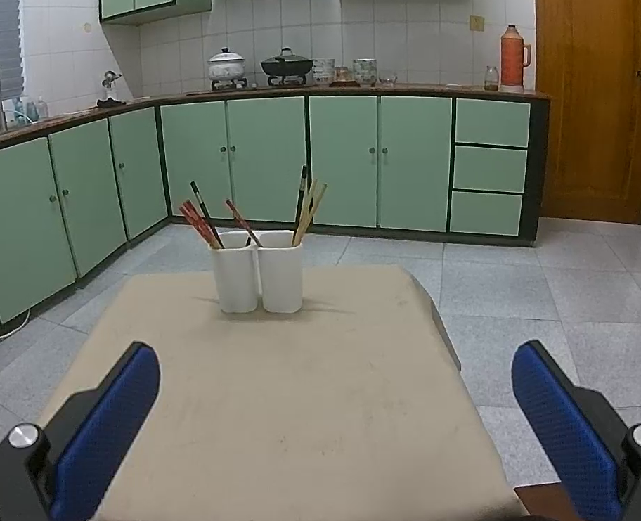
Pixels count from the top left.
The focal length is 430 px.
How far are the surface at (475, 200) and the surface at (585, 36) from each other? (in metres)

1.27 m.

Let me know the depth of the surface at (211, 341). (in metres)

0.66 m.

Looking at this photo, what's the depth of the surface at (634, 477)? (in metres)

0.06 m.

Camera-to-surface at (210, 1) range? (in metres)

2.45 m.

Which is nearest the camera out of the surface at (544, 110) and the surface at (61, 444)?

The surface at (61, 444).

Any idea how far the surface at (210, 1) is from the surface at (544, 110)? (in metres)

2.19 m.

